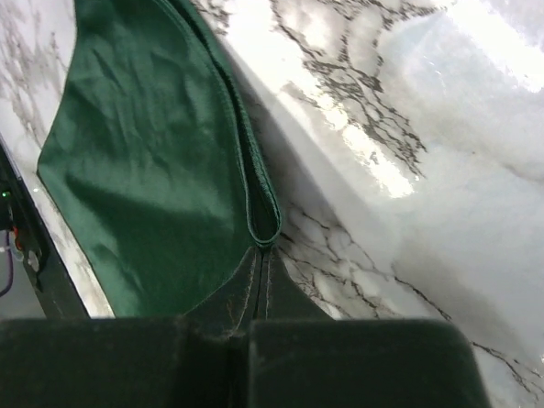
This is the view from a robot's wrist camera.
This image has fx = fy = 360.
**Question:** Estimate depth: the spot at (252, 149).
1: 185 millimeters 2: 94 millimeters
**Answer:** 1

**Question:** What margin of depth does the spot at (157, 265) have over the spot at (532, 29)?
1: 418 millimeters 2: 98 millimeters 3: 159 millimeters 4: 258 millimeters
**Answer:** 3

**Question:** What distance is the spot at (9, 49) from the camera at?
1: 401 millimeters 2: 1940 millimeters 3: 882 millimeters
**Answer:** 1

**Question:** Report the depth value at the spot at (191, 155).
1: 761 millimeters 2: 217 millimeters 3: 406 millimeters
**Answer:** 2

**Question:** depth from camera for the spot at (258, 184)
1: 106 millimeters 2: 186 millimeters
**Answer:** 2

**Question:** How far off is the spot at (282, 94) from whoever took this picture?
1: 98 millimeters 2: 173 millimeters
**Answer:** 2

